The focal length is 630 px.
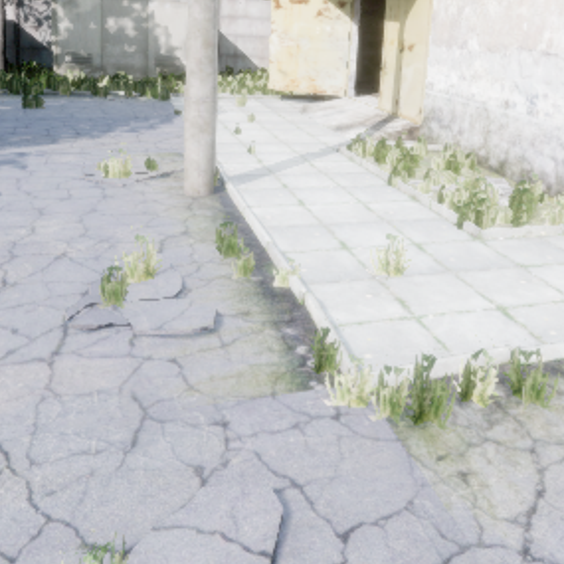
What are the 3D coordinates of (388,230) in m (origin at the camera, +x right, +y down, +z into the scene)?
(1.57, -0.80, 9.11)

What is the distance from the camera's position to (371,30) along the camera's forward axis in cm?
2602

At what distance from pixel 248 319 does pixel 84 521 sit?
2.67 meters

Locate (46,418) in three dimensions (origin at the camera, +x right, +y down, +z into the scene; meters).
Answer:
(-1.66, 0.90, 4.99)

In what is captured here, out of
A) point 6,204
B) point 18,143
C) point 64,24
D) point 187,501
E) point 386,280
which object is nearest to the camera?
point 187,501

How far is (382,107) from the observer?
17.8 m

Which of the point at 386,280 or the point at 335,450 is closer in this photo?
the point at 335,450

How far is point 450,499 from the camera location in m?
4.31

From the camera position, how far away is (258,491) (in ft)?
13.8

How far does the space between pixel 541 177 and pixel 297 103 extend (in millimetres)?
11716

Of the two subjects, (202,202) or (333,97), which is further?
(333,97)

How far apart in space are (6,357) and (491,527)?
400 cm

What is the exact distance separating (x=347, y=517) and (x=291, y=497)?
368 millimetres

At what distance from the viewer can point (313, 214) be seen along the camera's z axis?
31.7 feet

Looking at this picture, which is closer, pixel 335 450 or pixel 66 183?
pixel 335 450

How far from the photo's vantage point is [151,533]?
399 centimetres

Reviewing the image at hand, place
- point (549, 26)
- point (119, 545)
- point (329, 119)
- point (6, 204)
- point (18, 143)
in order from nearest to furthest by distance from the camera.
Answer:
point (119, 545) → point (6, 204) → point (549, 26) → point (18, 143) → point (329, 119)

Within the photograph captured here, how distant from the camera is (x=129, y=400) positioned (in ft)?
17.1

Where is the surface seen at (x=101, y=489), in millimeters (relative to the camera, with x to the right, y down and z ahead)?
(-1081, 1207, 4358)

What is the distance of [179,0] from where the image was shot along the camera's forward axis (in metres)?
24.5

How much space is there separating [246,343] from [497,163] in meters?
8.70

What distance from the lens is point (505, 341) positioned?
20.3 feet

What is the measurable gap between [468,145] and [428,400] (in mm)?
10032
